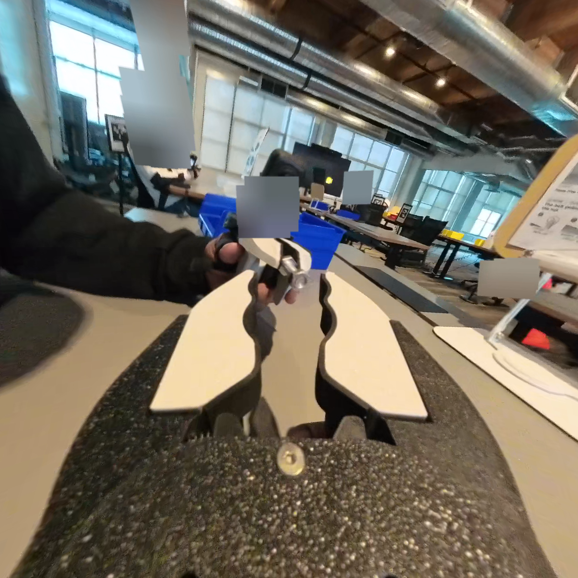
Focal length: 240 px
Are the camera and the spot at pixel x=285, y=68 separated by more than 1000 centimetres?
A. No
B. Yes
A.

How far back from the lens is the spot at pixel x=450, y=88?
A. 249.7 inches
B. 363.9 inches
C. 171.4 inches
C.

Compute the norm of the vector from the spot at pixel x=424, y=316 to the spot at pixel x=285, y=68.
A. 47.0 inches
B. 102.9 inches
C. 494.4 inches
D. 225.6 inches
D.

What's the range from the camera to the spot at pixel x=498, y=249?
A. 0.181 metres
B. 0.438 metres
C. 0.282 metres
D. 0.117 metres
B.

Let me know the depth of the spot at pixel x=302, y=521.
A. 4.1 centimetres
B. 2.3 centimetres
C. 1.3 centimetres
A.

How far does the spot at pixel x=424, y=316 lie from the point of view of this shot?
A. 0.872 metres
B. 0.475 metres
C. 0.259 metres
B.

